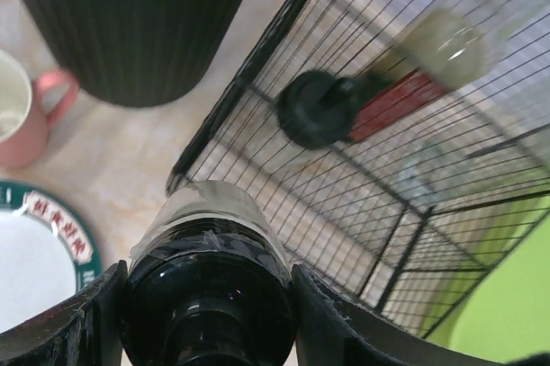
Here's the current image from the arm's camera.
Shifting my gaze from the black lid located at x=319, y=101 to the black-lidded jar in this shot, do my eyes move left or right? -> Left.
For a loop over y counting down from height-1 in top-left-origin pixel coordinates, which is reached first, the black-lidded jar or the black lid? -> The black-lidded jar.
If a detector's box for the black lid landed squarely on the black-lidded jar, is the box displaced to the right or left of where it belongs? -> Left.
